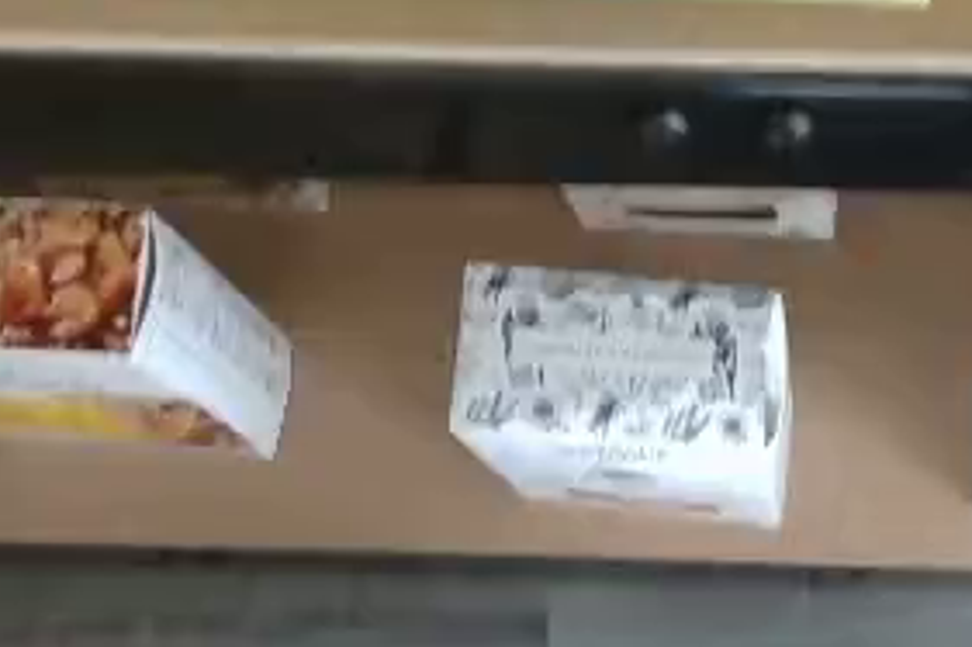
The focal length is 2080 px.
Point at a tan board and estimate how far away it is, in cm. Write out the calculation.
Location: (371, 475)
Opposite edges: (754, 558), (763, 247)
Apparent size = √((763 - 754)² + (558 - 247)²) = 311 px
True size ≈ 14.6 cm
Depth = focal length · true size / apparent size = 2080 · 14.6 / 311 = 97.6 cm
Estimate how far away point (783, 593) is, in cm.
101.3
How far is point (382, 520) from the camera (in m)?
0.96
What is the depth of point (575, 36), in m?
0.32
